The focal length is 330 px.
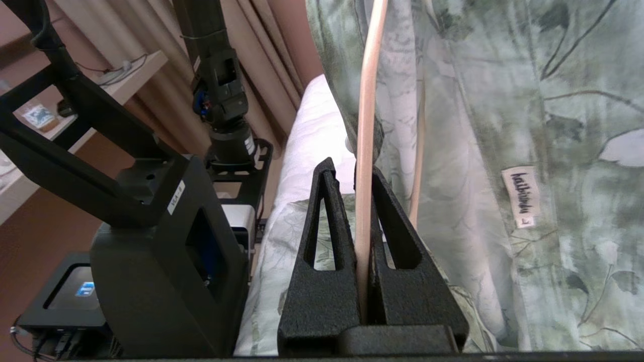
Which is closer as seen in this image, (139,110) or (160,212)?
(160,212)

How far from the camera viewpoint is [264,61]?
61.02 inches

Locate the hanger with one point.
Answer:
(366, 110)

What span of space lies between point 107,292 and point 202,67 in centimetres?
39.6

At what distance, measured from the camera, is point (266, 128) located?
69.86 inches

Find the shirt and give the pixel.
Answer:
(503, 100)

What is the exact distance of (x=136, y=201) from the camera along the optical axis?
0.934 feet

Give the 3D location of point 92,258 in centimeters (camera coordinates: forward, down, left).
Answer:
(29.0, 6.9, 20.8)

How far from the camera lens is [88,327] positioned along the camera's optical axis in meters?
0.430

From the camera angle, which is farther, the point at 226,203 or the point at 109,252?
the point at 226,203

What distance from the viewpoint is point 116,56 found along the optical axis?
1543mm

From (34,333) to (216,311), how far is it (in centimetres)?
26.9

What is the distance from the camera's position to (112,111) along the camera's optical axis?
0.307m

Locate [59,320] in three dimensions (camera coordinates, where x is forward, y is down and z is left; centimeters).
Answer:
(43.7, 18.8, 35.9)

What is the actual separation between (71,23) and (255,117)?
891mm

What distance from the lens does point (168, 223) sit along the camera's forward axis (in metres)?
0.309

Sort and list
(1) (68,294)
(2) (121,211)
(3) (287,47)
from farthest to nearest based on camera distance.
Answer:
(3) (287,47) → (1) (68,294) → (2) (121,211)

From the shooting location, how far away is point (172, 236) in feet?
1.041

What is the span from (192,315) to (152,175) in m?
0.161
